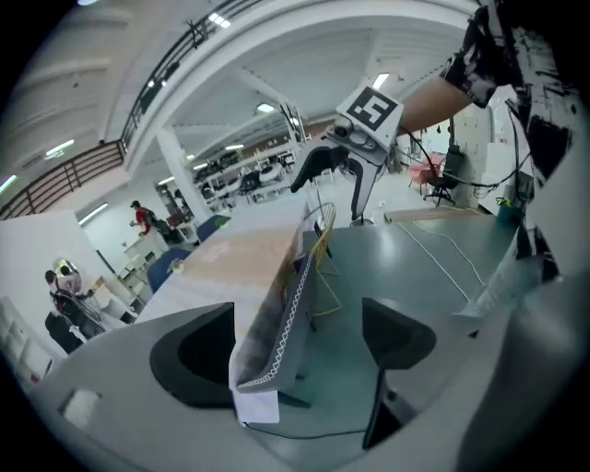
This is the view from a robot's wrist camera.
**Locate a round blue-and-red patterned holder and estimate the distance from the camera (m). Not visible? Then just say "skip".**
skip

